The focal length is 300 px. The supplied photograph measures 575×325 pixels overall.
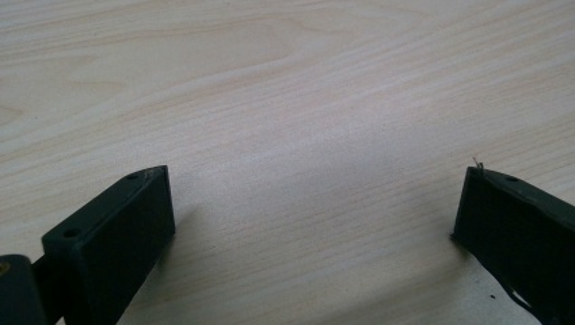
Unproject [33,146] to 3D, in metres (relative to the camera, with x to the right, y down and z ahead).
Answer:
(-0.102, -0.006, 0.117)

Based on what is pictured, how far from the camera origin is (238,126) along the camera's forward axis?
0.12 metres

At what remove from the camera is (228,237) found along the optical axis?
4.03 inches

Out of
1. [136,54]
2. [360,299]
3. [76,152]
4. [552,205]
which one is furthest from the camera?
[136,54]

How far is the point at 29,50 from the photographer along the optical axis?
0.14 meters

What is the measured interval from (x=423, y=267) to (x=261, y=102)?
87 mm

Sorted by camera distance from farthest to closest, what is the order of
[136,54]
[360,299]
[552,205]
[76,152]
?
[136,54], [76,152], [360,299], [552,205]

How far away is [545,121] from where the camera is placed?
0.387ft

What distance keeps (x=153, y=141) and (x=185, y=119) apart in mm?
15

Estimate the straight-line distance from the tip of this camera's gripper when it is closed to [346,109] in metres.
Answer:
0.04

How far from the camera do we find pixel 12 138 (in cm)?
11.9

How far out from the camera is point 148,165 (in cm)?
11.4

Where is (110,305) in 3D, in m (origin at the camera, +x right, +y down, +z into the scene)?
(-0.039, 0.031, 0.064)

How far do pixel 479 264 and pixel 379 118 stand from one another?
0.205 feet

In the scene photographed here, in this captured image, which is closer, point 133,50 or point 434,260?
point 434,260

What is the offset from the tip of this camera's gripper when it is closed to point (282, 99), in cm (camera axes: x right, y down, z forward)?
(-1.2, -3.4, 1.2)

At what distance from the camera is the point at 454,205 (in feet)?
0.35

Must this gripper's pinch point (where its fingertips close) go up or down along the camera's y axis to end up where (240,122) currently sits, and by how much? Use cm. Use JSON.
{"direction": "up", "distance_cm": 2.4}

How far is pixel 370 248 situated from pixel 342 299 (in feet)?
0.06

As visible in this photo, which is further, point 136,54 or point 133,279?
point 136,54

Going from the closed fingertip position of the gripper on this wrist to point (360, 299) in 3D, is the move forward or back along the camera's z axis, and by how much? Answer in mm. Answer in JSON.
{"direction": "back", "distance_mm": 19}

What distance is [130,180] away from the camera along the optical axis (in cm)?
7.7

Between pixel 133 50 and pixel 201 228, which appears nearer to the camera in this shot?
pixel 201 228

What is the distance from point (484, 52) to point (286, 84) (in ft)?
0.31

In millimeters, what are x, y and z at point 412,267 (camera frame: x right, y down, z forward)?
(41, 35, 97)

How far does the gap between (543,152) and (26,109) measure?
0.693ft

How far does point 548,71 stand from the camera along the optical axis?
130mm
